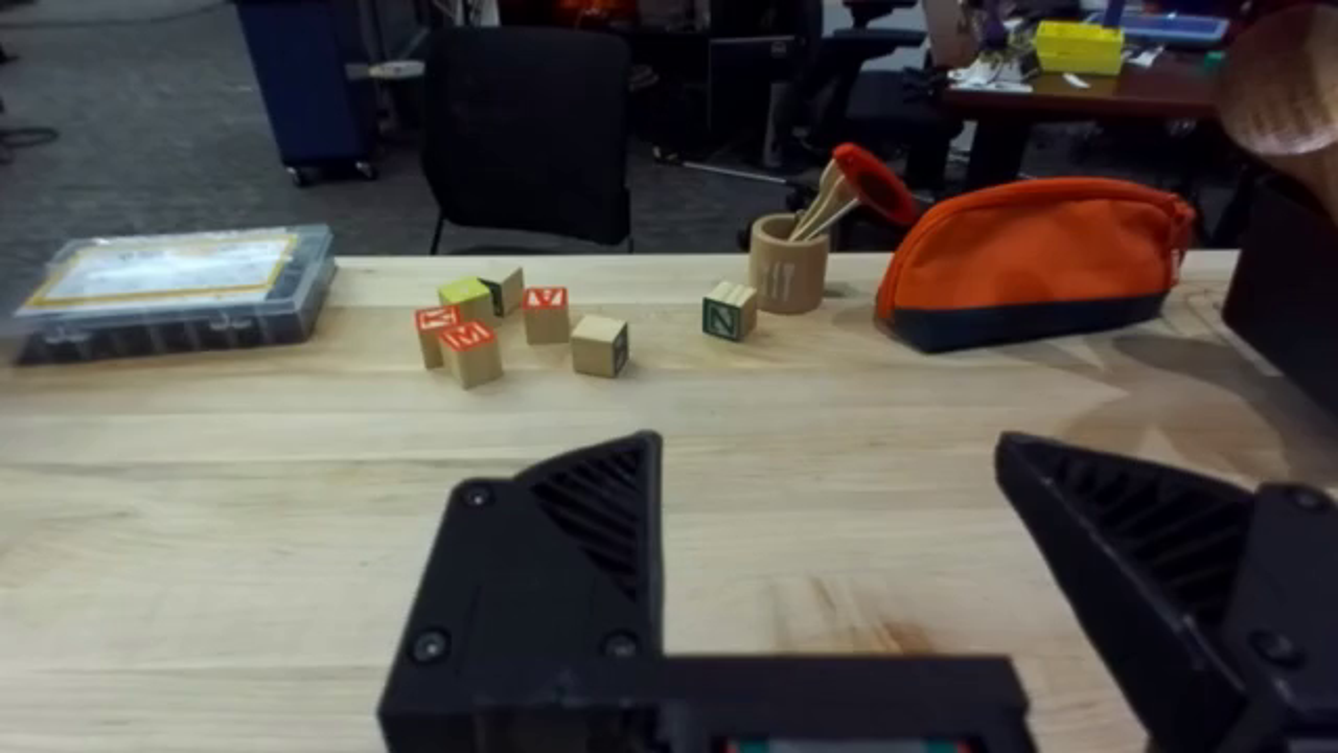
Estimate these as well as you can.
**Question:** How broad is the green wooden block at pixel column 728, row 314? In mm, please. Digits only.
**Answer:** 39

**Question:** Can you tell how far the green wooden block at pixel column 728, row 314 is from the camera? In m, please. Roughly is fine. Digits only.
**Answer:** 0.54

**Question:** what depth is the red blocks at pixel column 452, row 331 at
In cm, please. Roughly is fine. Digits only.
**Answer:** 51

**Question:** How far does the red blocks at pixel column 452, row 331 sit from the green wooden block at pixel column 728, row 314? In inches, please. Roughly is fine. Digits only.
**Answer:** 8

